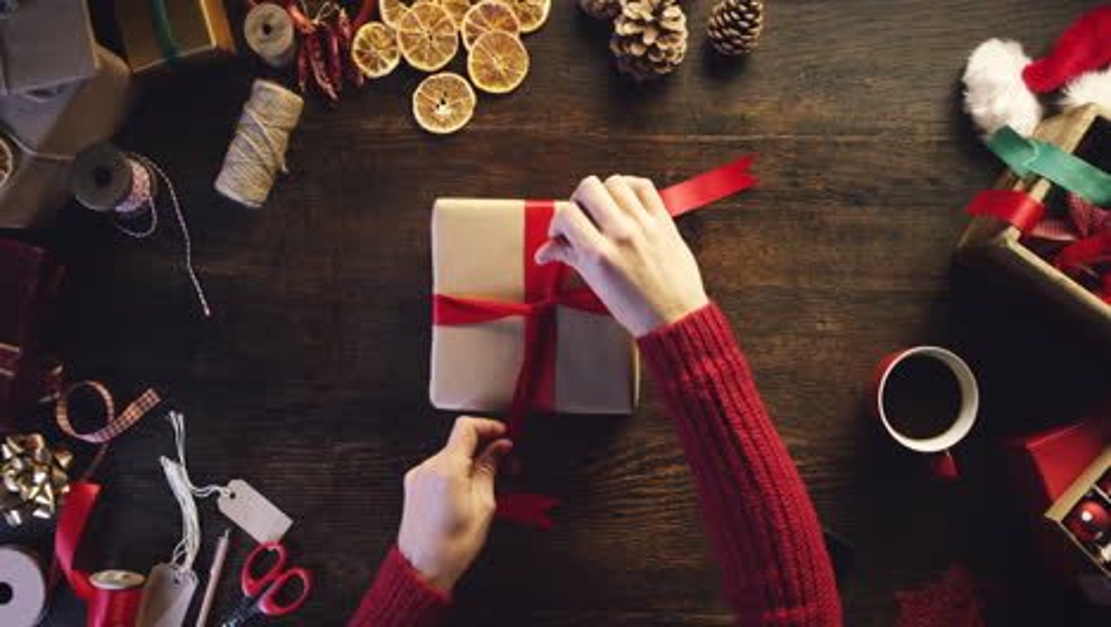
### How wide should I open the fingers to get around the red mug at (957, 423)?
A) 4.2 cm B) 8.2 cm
B

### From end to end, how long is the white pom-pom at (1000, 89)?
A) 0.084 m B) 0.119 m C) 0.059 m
A

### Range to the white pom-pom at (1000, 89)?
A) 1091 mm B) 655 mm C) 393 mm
B

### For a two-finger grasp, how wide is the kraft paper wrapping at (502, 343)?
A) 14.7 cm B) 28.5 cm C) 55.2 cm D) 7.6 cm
A

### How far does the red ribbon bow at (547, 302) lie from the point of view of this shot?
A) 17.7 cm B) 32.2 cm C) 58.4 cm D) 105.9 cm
C

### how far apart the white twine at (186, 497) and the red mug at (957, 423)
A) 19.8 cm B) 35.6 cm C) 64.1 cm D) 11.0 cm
C

